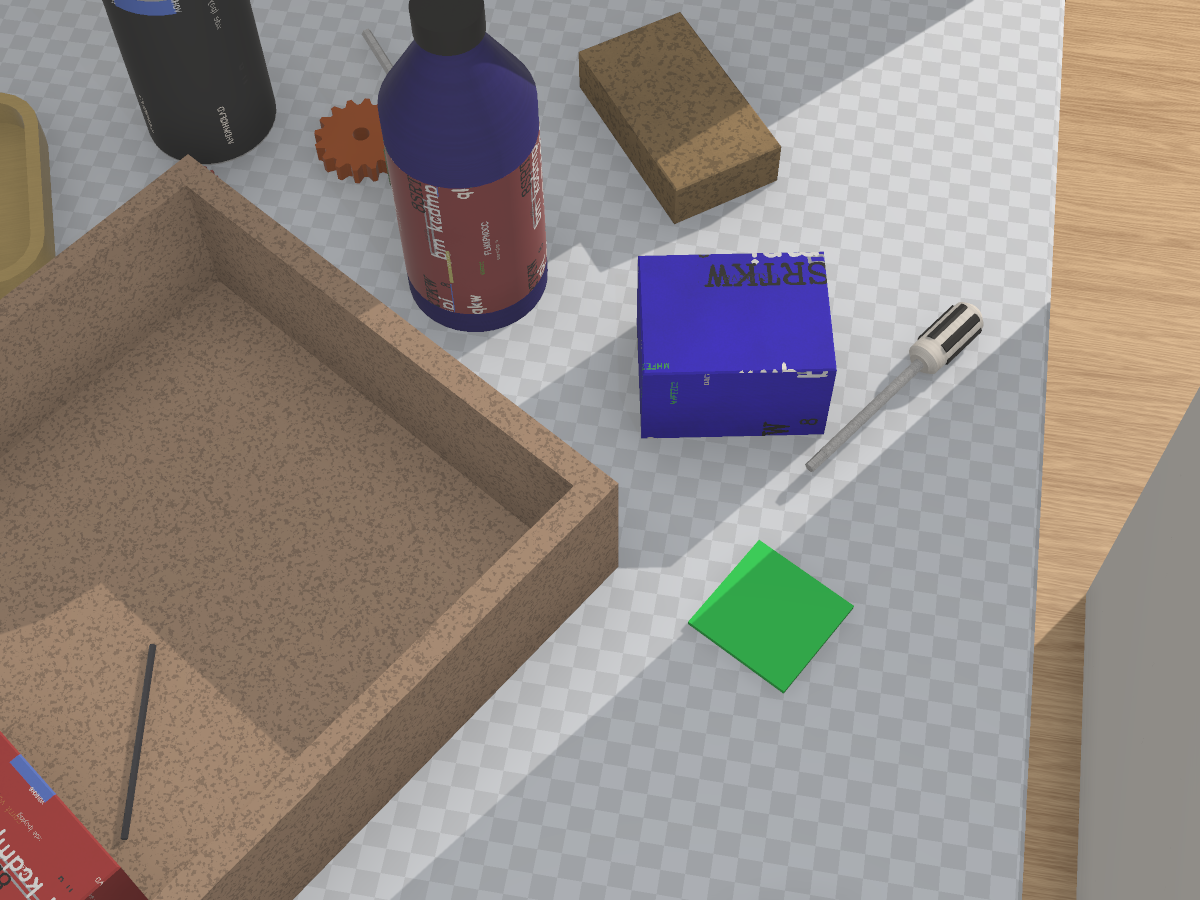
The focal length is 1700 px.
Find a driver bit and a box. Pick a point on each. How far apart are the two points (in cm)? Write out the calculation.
Driver bit: pixel (138, 743), depth ≈ 70.4 cm
Box: pixel (734, 345), depth ≈ 74.2 cm
Offset across the image ≈ 30.0 cm
Depth offset = 74.2 - 70.4 = 3.8 cm
Straight-line distance = √(offset across the image² + depth offset²) = √(30.0² + 3.8²) = 30.2 cm
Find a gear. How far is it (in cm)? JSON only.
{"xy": [352, 142], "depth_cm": 86.1}
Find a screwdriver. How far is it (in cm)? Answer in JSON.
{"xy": [922, 359], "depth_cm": 78.7}
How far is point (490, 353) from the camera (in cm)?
80.7
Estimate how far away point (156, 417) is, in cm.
78.7
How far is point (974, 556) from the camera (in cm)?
75.1
